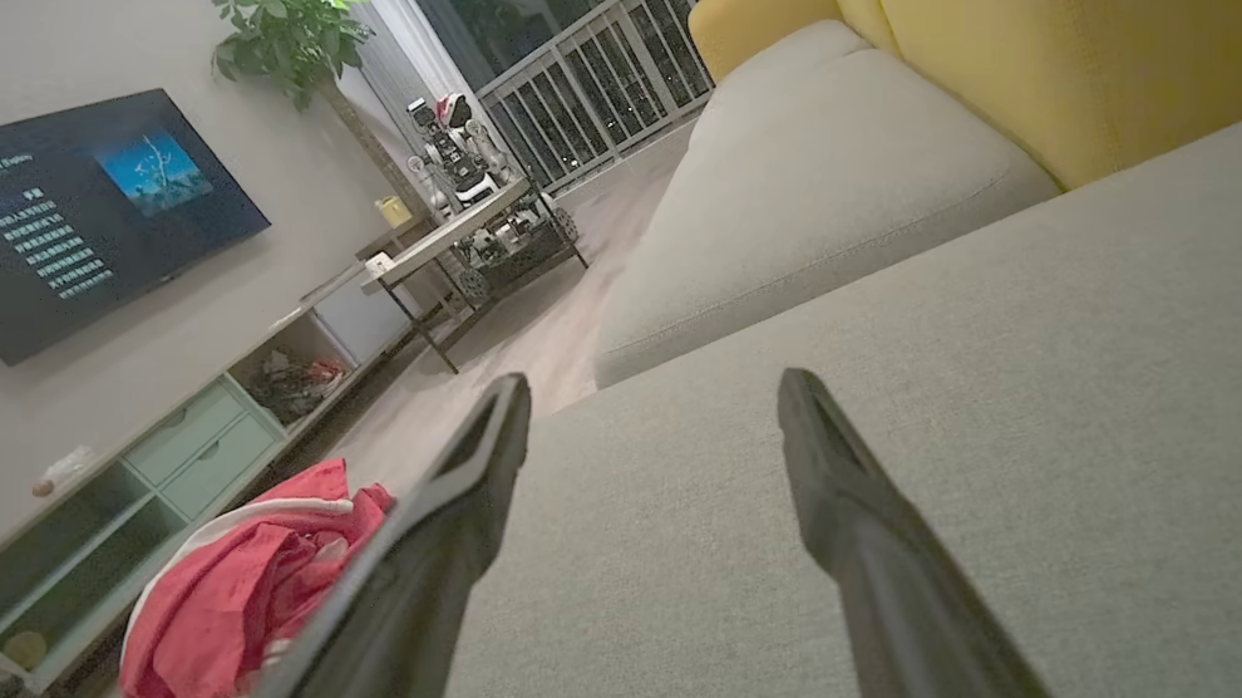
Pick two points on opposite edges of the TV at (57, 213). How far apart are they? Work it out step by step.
True span ≈ 70.3 cm
Opposite edges: (9, 125), (111, 312)
Span in pixels = sqrt((111 - 9)^2 + (312 - 125)^2) = 213 px
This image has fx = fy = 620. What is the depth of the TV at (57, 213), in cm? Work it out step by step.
Depth = focal length * true span / span in pixels = 620 * 70.3 / 213 = 204.6 cm
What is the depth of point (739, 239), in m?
0.744
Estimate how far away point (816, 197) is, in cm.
72.0
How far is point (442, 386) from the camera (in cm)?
220.6
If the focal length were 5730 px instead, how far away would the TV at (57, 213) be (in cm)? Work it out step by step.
Depth = focal length * true span / span in pixels = 5730 * 70.3 / 213 = 1891.2 cm
